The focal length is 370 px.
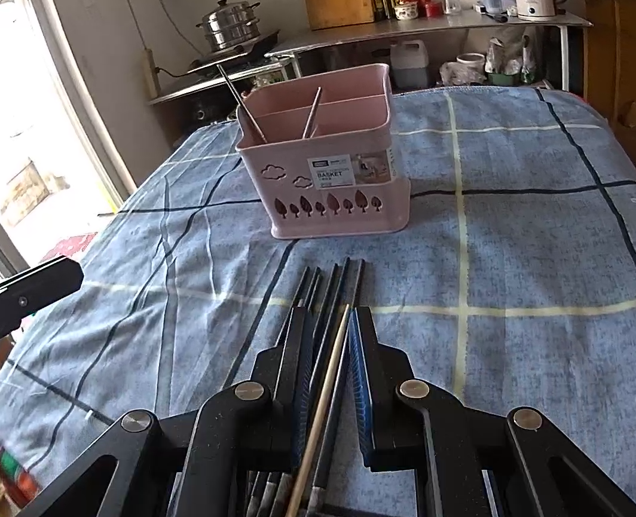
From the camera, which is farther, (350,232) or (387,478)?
(350,232)

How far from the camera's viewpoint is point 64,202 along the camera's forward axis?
296.1cm

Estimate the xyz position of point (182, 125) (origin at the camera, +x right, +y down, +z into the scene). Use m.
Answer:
(-0.688, -0.659, 1.681)

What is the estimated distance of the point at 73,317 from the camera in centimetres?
38.9

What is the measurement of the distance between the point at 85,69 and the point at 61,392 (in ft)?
4.669

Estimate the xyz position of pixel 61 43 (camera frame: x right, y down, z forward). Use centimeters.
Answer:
(-106.8, -84.6, 103.6)

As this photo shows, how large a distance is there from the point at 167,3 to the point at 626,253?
2.066 meters

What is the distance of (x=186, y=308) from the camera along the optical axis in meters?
0.349

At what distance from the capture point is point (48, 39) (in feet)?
3.271

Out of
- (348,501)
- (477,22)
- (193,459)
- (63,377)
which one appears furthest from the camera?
(477,22)

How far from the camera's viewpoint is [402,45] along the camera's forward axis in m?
1.356

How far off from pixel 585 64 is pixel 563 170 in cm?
114.9

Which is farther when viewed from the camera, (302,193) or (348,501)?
(302,193)

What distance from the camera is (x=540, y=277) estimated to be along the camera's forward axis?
0.255m

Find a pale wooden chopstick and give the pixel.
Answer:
(314, 430)

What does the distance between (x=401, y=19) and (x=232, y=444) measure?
161.8 cm

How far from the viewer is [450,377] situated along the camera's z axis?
0.746 ft

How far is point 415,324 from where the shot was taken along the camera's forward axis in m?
0.268
